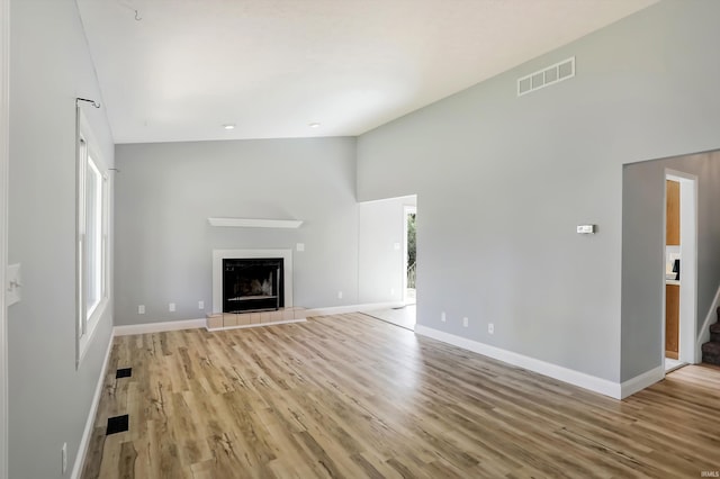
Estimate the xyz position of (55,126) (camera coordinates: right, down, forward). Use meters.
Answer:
(-1.42, -0.53, 1.91)

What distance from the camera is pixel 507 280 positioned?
4523mm

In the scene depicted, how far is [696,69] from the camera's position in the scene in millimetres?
3014

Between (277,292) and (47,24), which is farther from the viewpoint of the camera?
(277,292)

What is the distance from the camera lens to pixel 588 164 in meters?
3.74

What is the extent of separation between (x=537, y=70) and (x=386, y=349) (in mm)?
3559

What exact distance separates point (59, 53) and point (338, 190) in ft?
18.1

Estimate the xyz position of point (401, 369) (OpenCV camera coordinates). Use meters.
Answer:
(0.43, 1.38, 4.32)

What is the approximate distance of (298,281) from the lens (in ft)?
23.1

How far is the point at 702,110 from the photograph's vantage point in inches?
117

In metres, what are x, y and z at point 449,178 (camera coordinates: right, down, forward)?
(1.17, -0.80, 5.32)

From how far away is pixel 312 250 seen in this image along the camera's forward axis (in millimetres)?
7172

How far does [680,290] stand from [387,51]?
414 cm

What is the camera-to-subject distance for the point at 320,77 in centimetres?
402

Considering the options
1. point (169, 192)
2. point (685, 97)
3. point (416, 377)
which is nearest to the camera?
point (685, 97)

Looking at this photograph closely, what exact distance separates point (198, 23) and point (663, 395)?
4.80 m

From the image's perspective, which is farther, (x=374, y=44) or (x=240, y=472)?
(x=374, y=44)

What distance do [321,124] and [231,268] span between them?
2612 mm

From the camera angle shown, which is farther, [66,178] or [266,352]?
[266,352]

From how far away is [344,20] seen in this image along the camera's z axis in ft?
9.77

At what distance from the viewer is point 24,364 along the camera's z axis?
53.9 inches

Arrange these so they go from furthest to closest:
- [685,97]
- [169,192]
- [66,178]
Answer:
1. [169,192]
2. [685,97]
3. [66,178]

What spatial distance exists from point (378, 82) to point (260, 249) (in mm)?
3459
